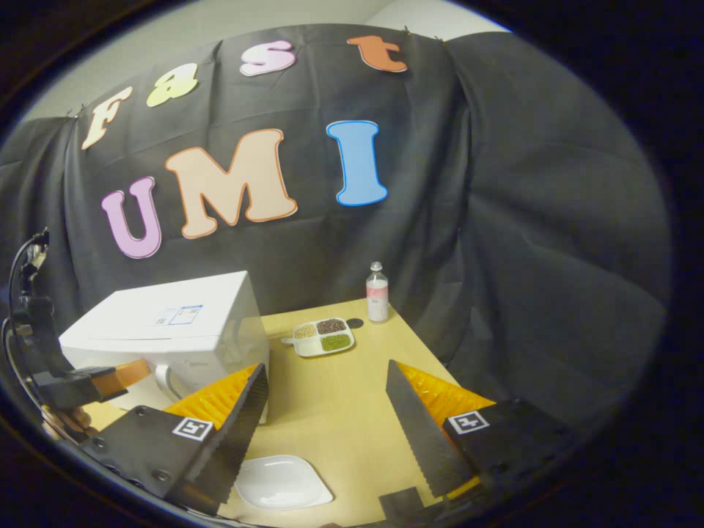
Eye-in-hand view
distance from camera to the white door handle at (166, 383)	19.8 centimetres
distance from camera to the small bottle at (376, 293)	59.8 centimetres
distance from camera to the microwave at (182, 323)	27.1 centimetres
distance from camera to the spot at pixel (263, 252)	64.6 centimetres
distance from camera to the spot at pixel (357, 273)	74.0 centimetres
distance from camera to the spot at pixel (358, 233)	69.6 centimetres
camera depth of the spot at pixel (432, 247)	77.0 centimetres
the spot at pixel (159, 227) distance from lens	53.5 centimetres
